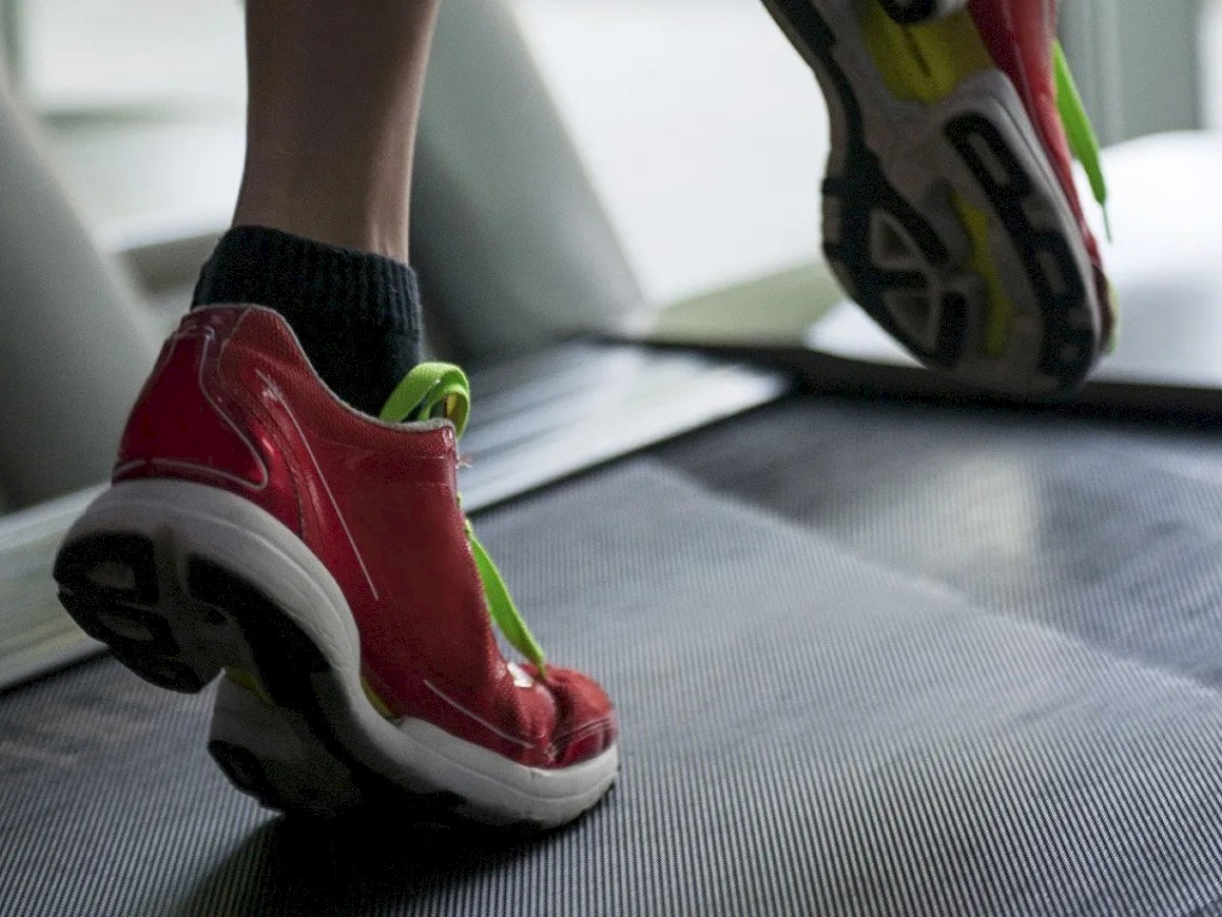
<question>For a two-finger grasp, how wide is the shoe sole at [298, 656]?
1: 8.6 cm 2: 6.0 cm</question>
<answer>1</answer>
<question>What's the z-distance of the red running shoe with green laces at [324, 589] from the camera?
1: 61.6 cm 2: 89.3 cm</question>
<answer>2</answer>
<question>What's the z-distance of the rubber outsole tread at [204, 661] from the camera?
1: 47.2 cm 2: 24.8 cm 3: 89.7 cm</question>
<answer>3</answer>
